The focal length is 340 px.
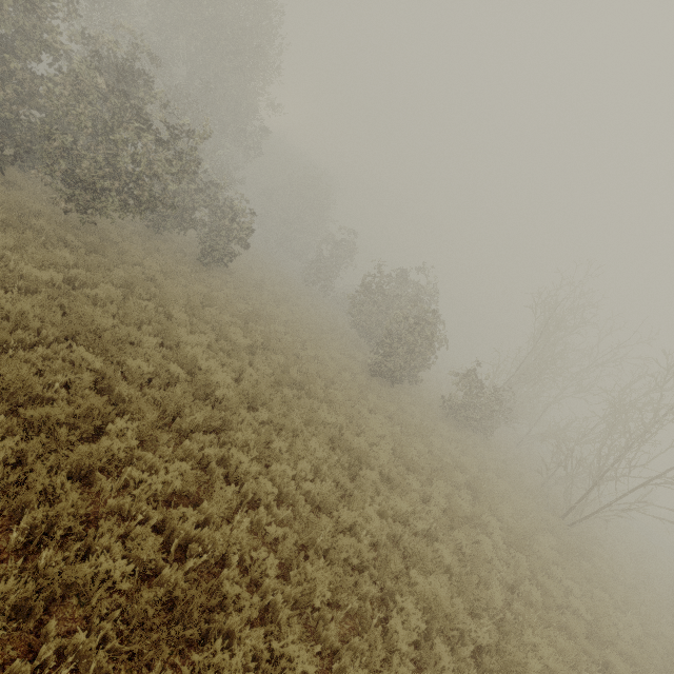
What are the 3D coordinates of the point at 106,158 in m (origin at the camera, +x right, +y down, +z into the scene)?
(-8.15, -6.32, 11.94)

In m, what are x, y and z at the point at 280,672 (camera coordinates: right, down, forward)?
(-0.66, 3.91, 3.92)

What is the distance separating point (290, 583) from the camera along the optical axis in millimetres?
5031

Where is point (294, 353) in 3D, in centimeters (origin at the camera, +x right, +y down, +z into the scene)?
(-185, 71, 1463)

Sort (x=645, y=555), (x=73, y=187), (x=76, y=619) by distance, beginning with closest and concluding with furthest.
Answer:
(x=76, y=619), (x=73, y=187), (x=645, y=555)

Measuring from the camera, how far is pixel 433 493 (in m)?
10.2

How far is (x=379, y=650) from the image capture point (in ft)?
14.9

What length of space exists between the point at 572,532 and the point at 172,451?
1778 centimetres

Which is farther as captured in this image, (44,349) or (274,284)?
(274,284)

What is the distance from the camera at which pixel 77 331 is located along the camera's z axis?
23.2 feet

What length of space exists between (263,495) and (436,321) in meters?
17.3

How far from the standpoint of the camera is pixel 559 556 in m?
11.8

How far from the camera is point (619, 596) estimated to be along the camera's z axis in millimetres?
10648

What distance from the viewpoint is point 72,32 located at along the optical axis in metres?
12.3

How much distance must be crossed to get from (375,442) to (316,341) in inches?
315

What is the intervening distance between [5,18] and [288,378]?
13870 mm

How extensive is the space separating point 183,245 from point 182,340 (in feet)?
38.8

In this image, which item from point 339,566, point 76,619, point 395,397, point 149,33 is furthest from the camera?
point 149,33

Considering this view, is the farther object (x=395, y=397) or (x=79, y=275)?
(x=395, y=397)

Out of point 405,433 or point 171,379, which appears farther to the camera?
point 405,433

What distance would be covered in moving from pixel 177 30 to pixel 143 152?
680 inches

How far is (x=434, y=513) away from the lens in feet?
29.8

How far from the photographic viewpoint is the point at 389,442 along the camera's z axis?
11.3 meters
